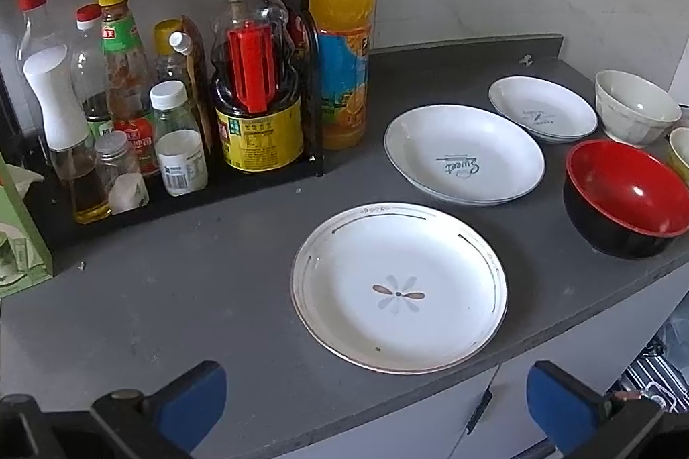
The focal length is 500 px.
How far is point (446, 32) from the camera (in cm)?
79.8
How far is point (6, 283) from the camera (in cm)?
43.7
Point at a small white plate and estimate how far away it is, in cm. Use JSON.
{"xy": [542, 109], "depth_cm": 75.6}
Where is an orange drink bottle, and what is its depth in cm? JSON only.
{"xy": [342, 35], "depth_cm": 52.7}
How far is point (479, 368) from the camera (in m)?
0.460
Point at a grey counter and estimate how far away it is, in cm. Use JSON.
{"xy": [170, 284], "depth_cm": 48.4}
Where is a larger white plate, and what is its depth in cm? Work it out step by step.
Pixel: (465, 154)
Edges: (383, 139), (545, 172)
Apparent size = sqrt((545 - 383)^2 + (172 - 139)^2) = 165 px
Physical size: about 20.4 cm
Distance from the camera = focal length * physical size / apparent size = 500 * 20.4 / 165 = 61.8 cm
